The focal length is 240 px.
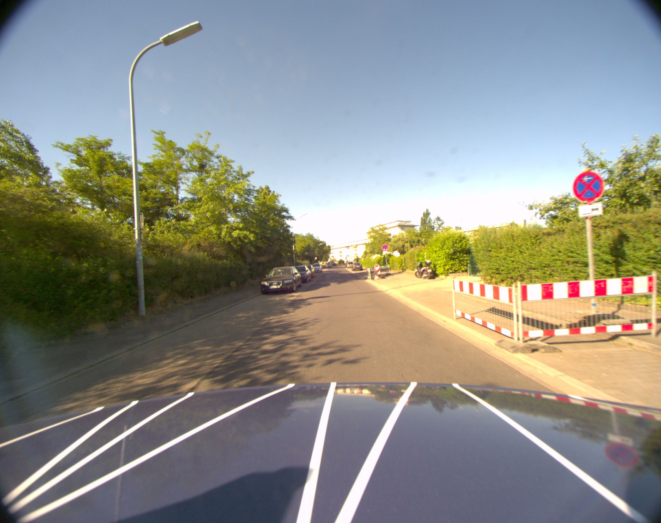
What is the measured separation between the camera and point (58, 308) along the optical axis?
18.1ft

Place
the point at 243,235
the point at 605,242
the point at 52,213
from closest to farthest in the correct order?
the point at 605,242 < the point at 52,213 < the point at 243,235

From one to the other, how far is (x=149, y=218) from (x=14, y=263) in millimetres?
18931

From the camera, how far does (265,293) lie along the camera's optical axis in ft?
42.6

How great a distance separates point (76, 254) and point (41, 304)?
6.11 ft

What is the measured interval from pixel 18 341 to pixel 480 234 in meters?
14.5

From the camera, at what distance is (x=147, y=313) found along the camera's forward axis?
8.04 m

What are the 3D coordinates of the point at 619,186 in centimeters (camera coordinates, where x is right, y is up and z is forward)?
(796, 207, 645)

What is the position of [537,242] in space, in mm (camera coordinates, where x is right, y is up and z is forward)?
(6891, 623, 7798)

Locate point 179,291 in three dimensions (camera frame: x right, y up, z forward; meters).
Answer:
(-5.78, -1.15, 9.11)

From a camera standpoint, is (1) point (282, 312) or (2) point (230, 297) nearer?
(1) point (282, 312)

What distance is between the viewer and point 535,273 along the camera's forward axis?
8027mm

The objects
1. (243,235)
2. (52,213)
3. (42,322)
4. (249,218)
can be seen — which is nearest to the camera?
(42,322)

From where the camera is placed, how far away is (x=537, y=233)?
7.69m

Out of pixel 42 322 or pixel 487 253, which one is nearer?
pixel 42 322

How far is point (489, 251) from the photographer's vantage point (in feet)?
33.2

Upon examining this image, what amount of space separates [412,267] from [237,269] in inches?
580

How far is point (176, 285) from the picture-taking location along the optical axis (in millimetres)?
9186

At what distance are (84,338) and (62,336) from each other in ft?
1.34

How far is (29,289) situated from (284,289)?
864 cm

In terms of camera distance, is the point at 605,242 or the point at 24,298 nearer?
the point at 24,298

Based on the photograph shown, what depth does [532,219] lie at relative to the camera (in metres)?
7.96

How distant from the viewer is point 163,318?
791cm
